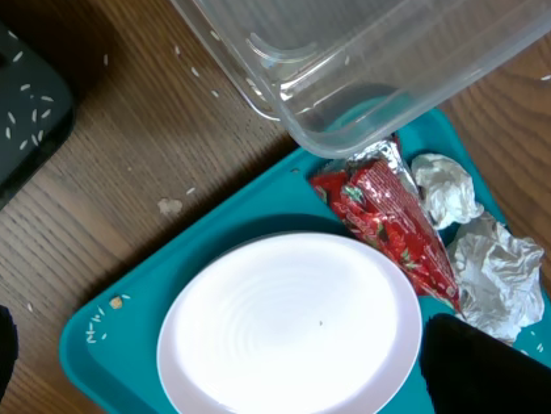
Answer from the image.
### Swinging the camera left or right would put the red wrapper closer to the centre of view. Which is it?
right

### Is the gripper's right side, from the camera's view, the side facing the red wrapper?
yes

